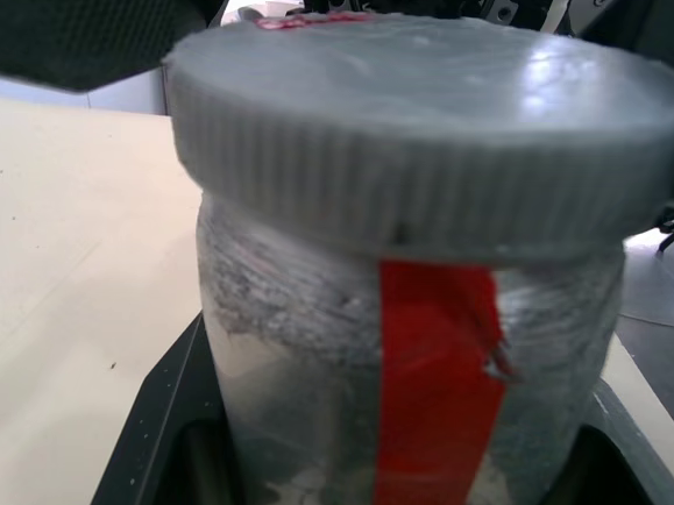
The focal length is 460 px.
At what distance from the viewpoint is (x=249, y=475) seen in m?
0.063

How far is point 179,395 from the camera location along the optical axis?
0.062m

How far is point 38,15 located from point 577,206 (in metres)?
0.080

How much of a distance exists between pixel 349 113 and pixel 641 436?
6.0 cm

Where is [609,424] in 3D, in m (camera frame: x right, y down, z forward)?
(0.038, 0.024, 0.064)

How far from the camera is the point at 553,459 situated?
2.48 inches

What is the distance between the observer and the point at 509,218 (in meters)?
0.055

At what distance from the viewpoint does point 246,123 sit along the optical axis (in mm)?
56

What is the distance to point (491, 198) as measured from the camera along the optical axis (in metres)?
0.054

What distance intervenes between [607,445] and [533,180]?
0.038 m

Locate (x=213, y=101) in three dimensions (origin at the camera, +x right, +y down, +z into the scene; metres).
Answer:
(-0.016, -0.019, 0.058)

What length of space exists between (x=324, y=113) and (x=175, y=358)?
0.042 metres

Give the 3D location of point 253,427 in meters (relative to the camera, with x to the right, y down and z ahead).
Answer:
(-0.011, 0.023, 0.060)

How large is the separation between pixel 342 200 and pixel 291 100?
14mm

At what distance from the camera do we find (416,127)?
0.053 metres

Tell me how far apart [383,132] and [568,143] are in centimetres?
2.1

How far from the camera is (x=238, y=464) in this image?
0.064 m

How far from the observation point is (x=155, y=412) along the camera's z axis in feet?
0.196
